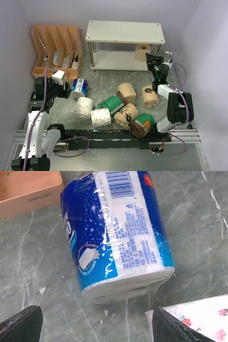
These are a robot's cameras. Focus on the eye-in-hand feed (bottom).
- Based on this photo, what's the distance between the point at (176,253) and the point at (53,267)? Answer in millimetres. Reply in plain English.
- I'd say 161 mm.
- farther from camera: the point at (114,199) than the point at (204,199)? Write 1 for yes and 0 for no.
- 0
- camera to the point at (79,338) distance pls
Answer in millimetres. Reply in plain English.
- Around 320 mm.
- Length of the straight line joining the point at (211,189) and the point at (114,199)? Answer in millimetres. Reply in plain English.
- Somewhere around 187 mm.
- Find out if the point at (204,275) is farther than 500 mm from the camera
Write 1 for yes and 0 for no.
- 0
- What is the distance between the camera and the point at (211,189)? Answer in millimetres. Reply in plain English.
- It's about 376 mm away.
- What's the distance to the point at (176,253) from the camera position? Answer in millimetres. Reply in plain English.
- 351 mm.
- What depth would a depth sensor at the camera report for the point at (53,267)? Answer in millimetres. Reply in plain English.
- About 341 mm from the camera.
